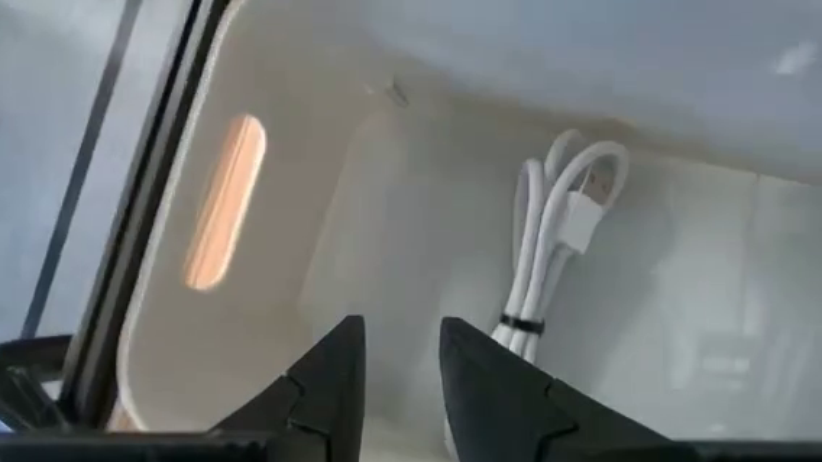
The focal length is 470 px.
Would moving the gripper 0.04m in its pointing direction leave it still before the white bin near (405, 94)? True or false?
True
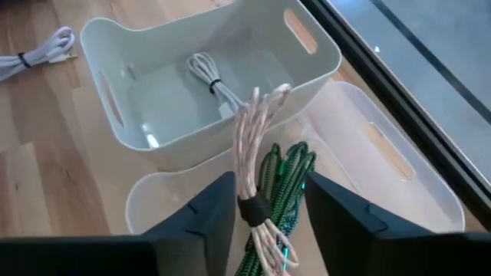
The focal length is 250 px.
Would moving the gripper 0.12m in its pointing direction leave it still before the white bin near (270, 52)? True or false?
True
